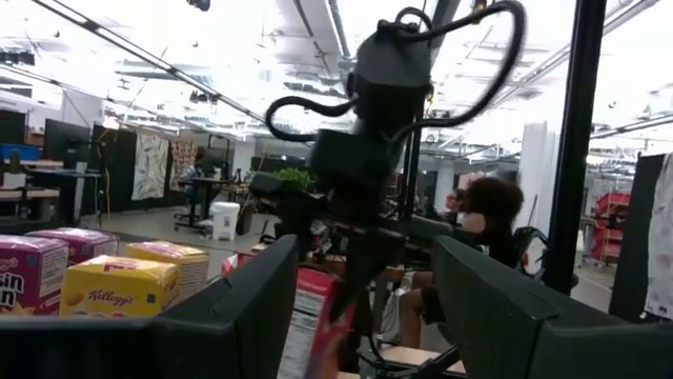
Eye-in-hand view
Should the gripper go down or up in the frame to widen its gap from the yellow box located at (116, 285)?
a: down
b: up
b
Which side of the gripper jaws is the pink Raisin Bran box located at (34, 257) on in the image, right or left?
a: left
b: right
a
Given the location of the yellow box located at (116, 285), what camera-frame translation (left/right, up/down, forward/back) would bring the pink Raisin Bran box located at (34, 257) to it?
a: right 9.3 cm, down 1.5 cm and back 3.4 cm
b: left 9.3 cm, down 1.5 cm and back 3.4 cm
a
